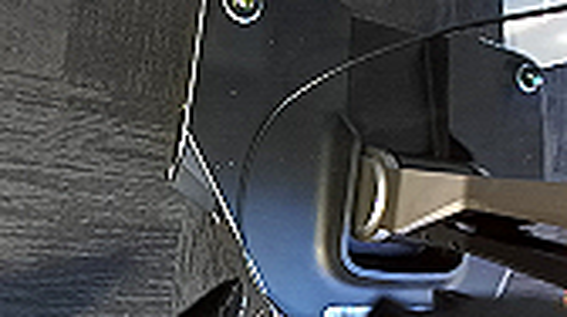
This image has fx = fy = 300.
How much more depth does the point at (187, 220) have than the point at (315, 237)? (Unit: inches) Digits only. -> 10.0
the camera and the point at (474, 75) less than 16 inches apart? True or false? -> false
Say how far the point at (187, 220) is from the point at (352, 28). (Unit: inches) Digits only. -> 20.2
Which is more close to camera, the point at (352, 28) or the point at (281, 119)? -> point at (281, 119)
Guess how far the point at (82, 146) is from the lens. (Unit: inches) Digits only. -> 24.2
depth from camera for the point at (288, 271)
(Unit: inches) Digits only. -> 16.0
